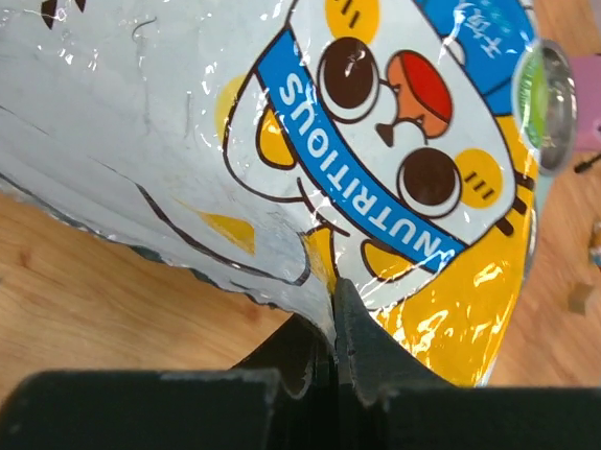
[INFO] more distant of the spot at (126,297) / the spot at (285,86): the spot at (126,297)
[INFO] camera range to the spot at (281,72): 15.7 cm
[INFO] Euclidean distance the spot at (119,324) to the spot at (285,86): 16.3 cm
[INFO] range to the spot at (119,324): 24.7 cm
[INFO] depth of the spot at (544,326): 59.3 cm
[INFO] the spot at (562,22) to the spot at (307,90) dist: 55.9 cm
[INFO] closer to viewer the spot at (307,90) vs the spot at (562,22): the spot at (307,90)
[INFO] d(the spot at (126,297), the spot at (544,326)): 55.8 cm
